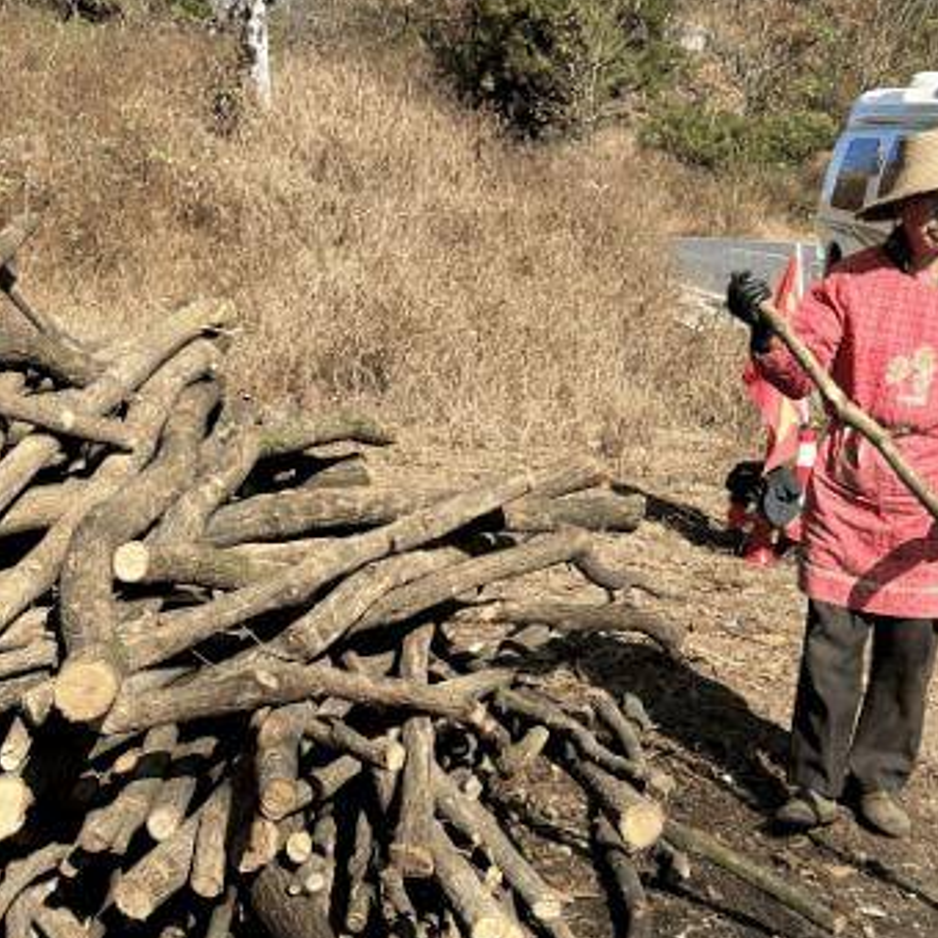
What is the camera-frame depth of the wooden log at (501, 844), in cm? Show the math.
Edges: (436, 780), (561, 917)
Physical span across the line of sight ~ 38.9 cm
Span in the image = sqrt((561 - 436)**2 + (917 - 780)**2) = 185 px
Focal length ~ 1550 px
Depth = focal length * physical span / span in the image = 1550 * 38.9 / 185 = 325.9 cm
